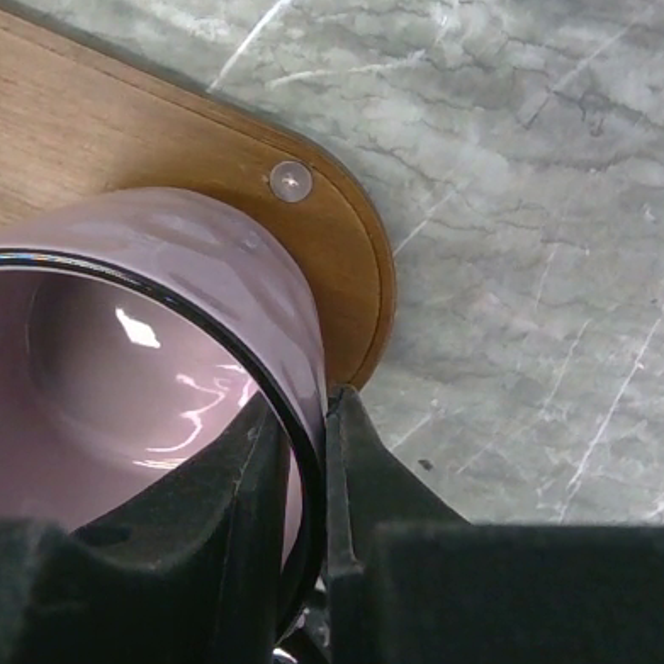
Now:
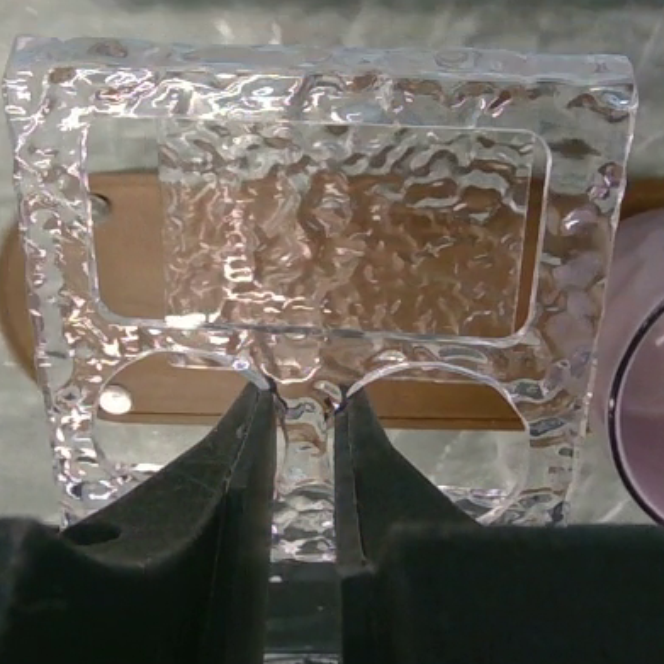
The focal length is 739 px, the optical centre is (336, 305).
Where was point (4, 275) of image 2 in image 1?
out of view
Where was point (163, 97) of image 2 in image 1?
out of view
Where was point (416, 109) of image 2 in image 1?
out of view
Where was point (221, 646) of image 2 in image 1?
on the gripper
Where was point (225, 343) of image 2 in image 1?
out of view
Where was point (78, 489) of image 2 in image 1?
out of view
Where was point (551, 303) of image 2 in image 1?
out of view
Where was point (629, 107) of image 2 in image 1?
moved
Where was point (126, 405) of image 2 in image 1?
out of view
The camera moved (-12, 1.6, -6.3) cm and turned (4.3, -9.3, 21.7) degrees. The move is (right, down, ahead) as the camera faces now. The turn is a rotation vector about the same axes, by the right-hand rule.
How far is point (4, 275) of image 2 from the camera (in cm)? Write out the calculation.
Match in image 1: out of view, so can't triangulate
Depth ≈ 28.2 cm
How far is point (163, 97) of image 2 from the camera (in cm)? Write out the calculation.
Match in image 1: out of view, so can't triangulate
Depth ≈ 11.7 cm
